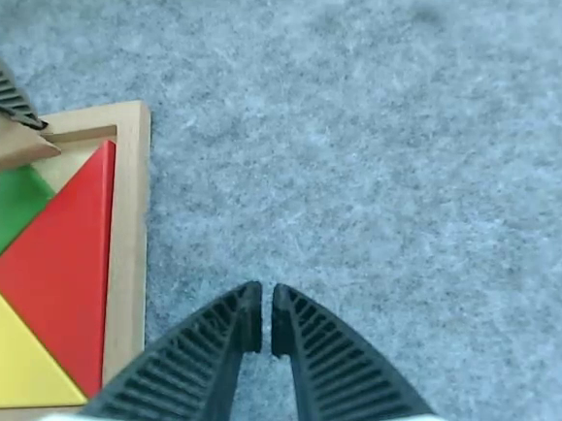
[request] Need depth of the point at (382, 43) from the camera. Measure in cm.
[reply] 16.8 cm.
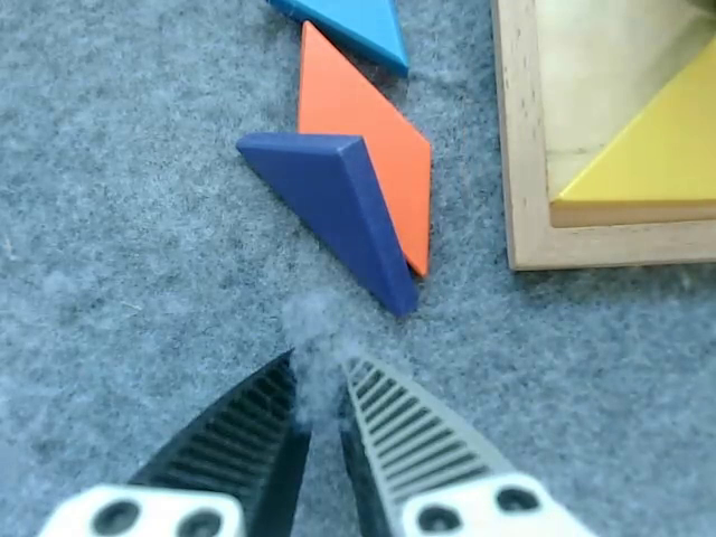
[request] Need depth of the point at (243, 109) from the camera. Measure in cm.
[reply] 14.6 cm.
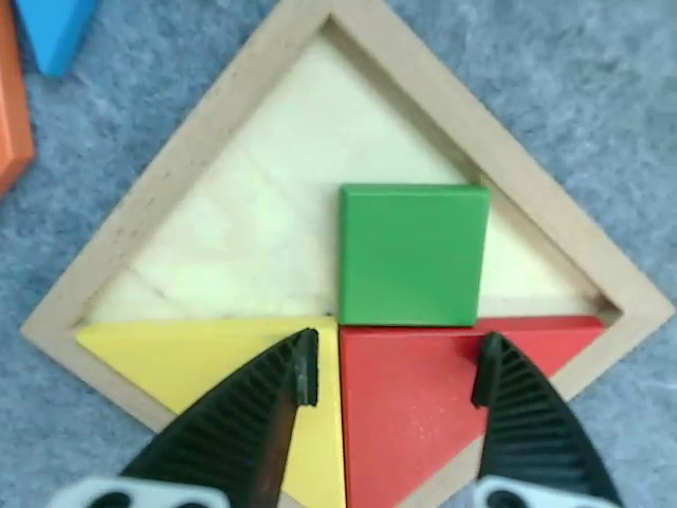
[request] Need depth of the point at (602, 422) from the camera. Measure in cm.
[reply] 14.2 cm.
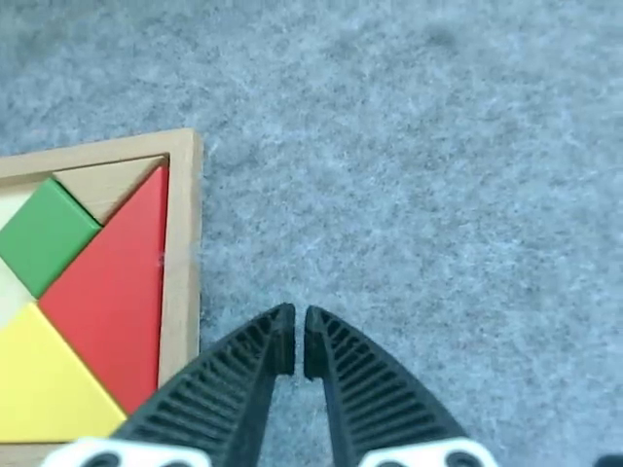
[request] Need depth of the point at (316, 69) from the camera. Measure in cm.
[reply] 17.7 cm.
